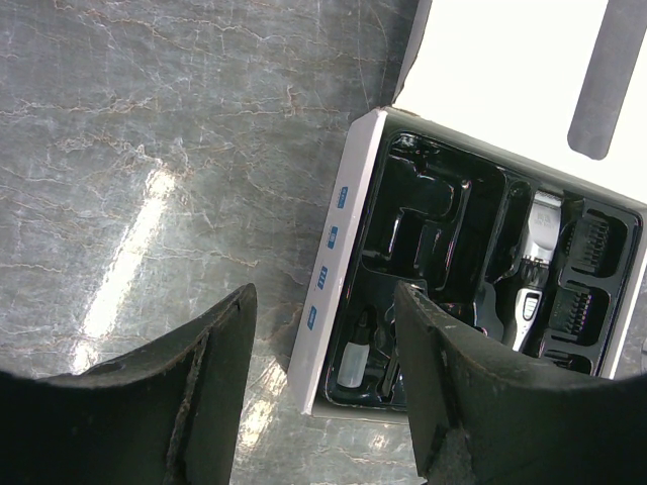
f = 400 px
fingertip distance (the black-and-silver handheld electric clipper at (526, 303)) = 23.2 cm
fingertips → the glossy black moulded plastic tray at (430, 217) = 19.1 cm
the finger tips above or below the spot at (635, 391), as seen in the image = above
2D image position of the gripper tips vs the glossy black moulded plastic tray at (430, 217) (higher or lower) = lower
